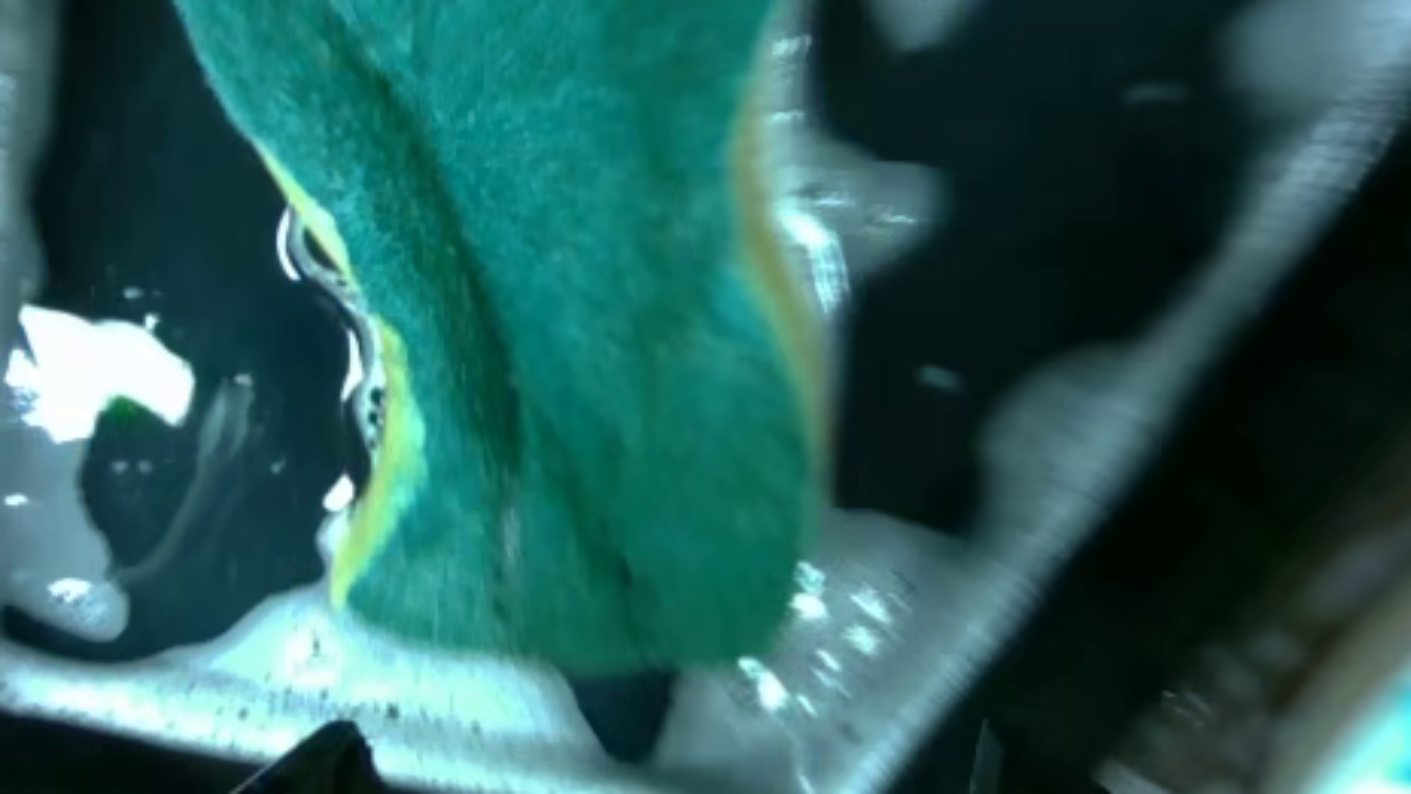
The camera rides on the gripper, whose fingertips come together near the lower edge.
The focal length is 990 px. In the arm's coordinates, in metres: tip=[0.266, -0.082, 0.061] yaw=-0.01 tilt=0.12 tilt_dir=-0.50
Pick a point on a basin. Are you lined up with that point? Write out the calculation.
Basin: pixel (7, 670)
Spot straight below the gripper: (626, 425)
Error right in the picture ≈ -0.107 m
Error up in the picture ≈ -0.043 m
Picture right, in the arm's axes = (cos(yaw), sin(yaw)) = (cos(-0.01), sin(-0.01)) = (1.000, -0.010)
Picture up, in the arm's axes = (-sin(yaw), cos(yaw)) = (0.010, 1.000)
Move = error right * picture right + error up * picture up = -0.107 * (1.000, -0.010) + (-0.043) * (0.010, 1.000) = (-0.107, -0.042) m
Goal = tip + move = (0.266, -0.082) + (-0.107, -0.042) = (0.159, -0.124) m
Distance to move = sqrt((-0.107)^2 + (-0.042)^2) = 0.115 m
Lined up (within 0.02 m)? 0.115 >= 0.02, so no
